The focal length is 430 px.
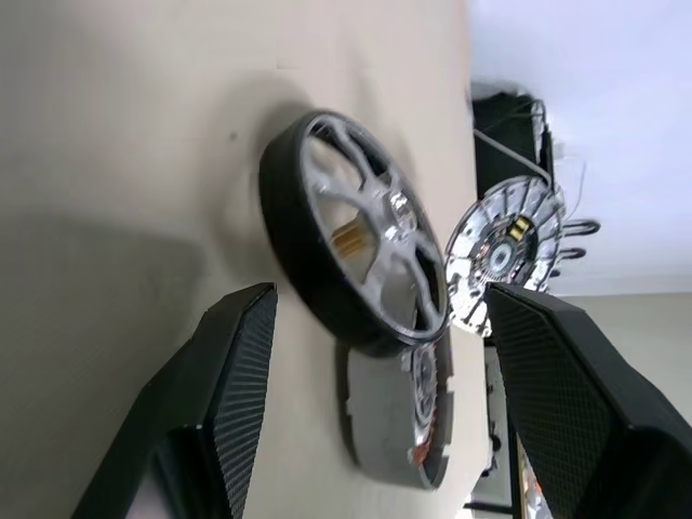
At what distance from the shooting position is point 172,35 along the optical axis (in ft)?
0.316

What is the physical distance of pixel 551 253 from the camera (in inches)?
9.73

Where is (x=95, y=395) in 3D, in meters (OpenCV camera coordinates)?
(-0.044, 0.023, 0.075)

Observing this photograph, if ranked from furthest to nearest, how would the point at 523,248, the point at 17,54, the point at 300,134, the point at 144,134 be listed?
the point at 523,248 > the point at 300,134 > the point at 144,134 > the point at 17,54

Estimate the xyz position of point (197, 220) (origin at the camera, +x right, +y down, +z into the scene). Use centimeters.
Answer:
(-3.5, -1.0, 10.0)

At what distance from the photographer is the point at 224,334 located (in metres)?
0.076

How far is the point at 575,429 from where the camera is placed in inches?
2.57

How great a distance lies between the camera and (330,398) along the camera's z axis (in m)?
0.161

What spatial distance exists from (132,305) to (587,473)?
0.083m

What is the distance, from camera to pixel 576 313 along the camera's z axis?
0.252ft

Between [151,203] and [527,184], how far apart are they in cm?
18.8

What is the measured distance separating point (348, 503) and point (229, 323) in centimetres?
12.8

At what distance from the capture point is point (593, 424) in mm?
61

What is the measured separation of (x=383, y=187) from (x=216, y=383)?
0.100m

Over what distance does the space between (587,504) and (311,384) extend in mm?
97

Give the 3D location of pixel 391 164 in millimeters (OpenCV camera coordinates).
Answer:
(17, -36, 156)

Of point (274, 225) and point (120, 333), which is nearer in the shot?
point (120, 333)

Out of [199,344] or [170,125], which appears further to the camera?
[170,125]

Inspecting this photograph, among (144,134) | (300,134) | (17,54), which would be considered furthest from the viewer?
(300,134)

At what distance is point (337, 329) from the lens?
11.0 cm

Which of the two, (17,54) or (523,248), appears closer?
(17,54)

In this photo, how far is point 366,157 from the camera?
149 mm
